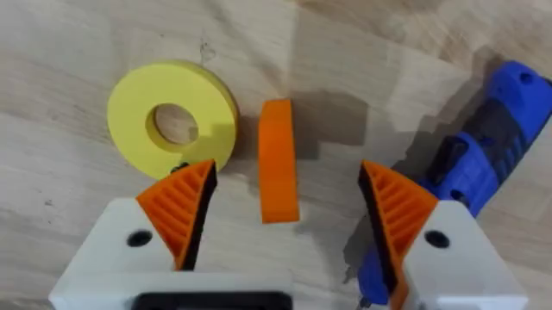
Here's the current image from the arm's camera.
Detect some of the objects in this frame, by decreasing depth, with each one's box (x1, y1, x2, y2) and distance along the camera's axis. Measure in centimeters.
1. yellow ring: [107, 61, 237, 179]; 21.3 cm
2. blue tool: [358, 61, 552, 305]; 20.8 cm
3. orange block: [258, 99, 299, 223]; 17.3 cm

